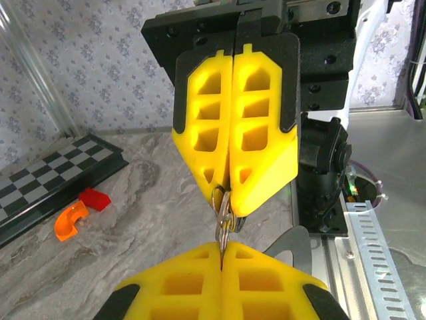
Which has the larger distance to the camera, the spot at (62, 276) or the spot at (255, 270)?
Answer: spot at (62, 276)
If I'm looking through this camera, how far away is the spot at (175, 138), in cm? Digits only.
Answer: 11
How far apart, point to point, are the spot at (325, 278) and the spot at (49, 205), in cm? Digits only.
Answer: 53
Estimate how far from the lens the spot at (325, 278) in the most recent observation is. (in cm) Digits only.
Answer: 35
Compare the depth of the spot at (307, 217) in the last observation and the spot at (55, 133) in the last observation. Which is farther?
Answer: spot at (55, 133) in the last observation
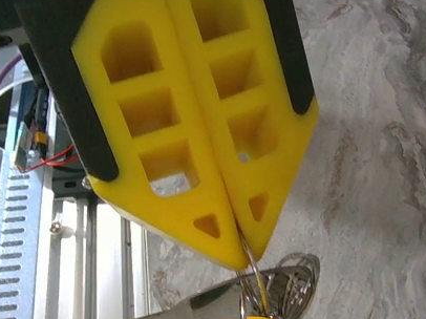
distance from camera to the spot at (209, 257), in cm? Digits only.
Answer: 9
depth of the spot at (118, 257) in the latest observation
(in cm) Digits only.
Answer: 35
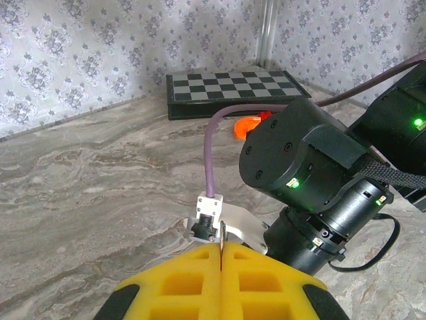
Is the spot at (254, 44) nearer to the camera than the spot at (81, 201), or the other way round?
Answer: spot at (81, 201)
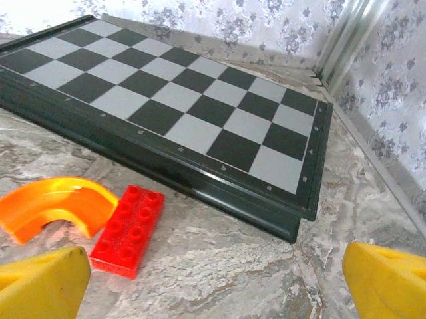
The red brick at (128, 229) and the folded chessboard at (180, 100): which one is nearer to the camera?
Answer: red brick
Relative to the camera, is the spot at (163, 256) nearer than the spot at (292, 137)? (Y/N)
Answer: Y.
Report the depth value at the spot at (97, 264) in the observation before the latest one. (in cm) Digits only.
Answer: 34
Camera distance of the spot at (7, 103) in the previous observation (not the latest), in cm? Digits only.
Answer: 54
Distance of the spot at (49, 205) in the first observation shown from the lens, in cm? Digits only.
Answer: 53
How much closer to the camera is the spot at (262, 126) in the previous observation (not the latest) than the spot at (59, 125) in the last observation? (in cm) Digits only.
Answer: 5
